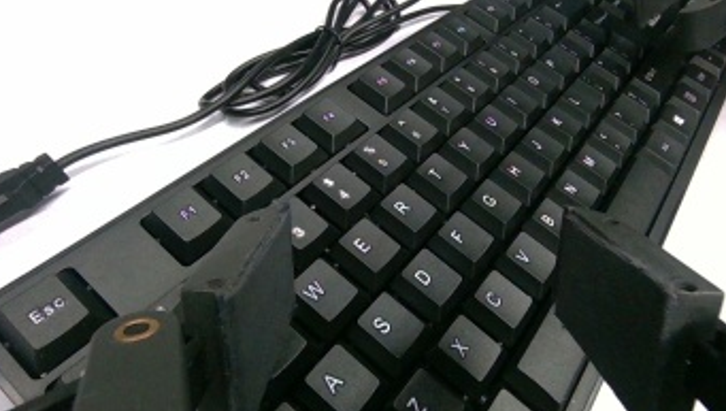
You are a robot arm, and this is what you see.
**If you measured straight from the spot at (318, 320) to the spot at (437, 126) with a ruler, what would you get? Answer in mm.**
87 mm

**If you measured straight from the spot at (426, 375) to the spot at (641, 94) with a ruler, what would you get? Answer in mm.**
169 mm

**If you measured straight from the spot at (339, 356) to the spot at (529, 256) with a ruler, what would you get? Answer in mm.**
66 mm

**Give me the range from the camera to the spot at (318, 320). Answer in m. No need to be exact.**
0.12 m

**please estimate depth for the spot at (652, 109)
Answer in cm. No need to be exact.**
20 cm

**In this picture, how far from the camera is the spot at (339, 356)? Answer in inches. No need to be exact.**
4 in

